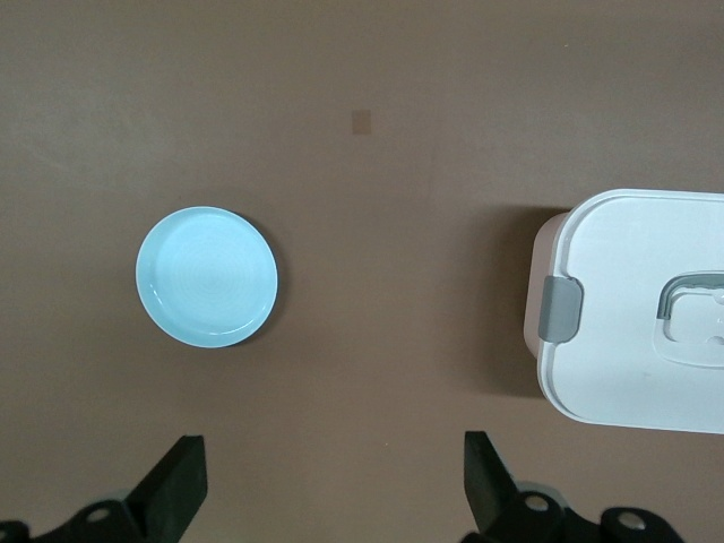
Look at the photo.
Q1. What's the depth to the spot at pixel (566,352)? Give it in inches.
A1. Roughly 17 in from the viewpoint.

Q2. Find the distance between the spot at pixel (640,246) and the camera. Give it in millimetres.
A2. I'd estimate 415 mm.

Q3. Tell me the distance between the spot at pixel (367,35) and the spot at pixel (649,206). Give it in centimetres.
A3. My estimate is 37 cm.

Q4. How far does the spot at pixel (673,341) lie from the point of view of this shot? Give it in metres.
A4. Maybe 0.43 m.

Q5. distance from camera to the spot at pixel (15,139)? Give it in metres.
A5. Depth: 0.56 m.

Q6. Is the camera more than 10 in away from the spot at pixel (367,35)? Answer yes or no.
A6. yes

